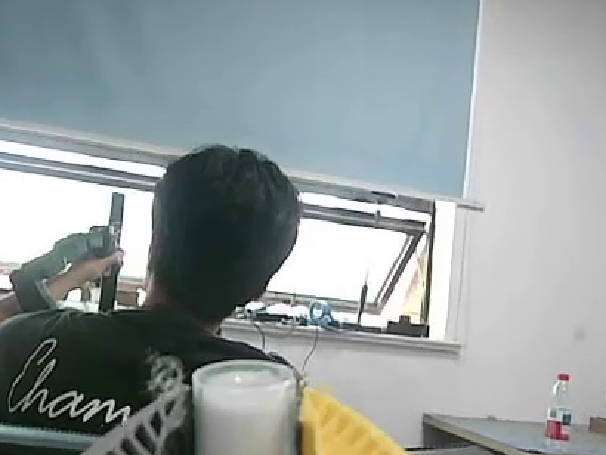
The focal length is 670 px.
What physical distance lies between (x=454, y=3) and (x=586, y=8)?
0.668m

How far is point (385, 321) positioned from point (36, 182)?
1337 mm

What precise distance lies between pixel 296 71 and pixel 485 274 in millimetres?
1063

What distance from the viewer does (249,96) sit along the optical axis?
233.0cm

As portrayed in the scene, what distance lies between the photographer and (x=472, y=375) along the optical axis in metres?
2.556

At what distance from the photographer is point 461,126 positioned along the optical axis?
260.1cm

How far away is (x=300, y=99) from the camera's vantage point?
2.390 m

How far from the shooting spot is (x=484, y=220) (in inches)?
103.99

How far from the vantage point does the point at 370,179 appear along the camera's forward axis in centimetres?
245.2

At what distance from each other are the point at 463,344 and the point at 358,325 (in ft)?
1.390

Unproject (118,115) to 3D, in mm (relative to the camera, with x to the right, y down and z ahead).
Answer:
(-602, -364, 2182)

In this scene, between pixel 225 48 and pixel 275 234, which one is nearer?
pixel 275 234

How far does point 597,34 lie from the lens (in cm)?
292.3

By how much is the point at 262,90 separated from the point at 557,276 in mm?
1400

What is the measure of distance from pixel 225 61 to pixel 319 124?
0.395 metres

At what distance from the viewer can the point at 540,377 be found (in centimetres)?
264.1

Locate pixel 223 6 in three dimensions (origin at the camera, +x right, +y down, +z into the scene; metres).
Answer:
(-0.273, -0.756, 2.333)

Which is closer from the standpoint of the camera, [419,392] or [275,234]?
[275,234]

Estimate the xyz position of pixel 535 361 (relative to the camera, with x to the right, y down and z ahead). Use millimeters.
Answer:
(913, 527, 2650)

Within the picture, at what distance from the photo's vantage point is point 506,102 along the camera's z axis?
2719 millimetres
